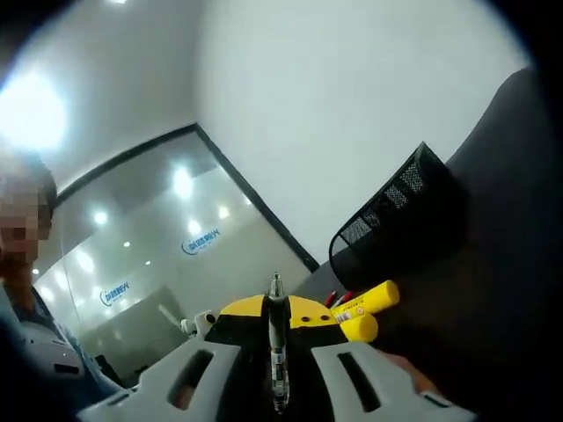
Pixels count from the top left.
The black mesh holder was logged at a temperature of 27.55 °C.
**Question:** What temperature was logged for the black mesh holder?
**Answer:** The logged temperature was 27.55 °C.

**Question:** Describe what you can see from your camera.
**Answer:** The view is tilted, with my gripper at the bottom edge and a slim, pointed object upright between its jaws. Beyond it are a black mesh holder lying on its side and some yellow cylindrical items on a dark surface. In the background there are white walls, glass panels with blue logos and a person at the left edge.

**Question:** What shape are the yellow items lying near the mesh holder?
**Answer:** They are cylindrical, like short tubes.

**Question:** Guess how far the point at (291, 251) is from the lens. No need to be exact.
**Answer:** The camera sees the point at (291, 251) at a depth of 1117 millimeters.

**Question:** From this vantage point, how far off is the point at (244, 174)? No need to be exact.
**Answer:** The point at (244, 174) is at a depth of 1237 millimeters.

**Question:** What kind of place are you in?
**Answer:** I'm indoors, in a brightly lit room with white walls and glass panels.

